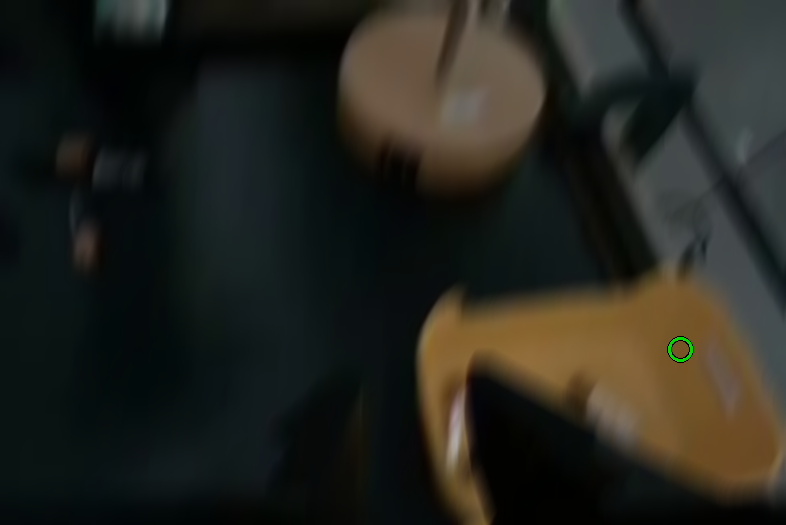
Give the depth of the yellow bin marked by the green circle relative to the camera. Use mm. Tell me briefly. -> That's 272 millimetres.
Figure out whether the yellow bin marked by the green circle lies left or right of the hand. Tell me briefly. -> I'm going with right.
